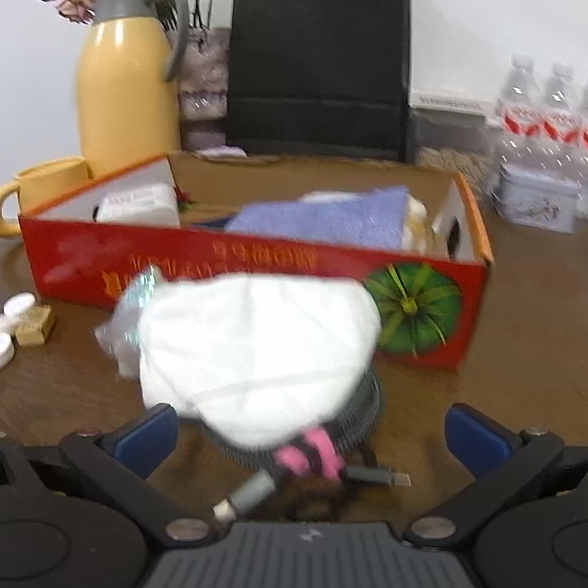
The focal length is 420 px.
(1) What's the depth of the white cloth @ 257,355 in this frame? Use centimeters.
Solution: 17.9 cm
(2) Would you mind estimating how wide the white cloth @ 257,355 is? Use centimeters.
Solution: 10.3 cm
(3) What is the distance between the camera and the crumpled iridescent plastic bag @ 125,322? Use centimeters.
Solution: 18.0 cm
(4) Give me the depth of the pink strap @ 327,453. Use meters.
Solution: 0.159 m
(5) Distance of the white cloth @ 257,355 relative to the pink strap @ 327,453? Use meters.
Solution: 0.051 m
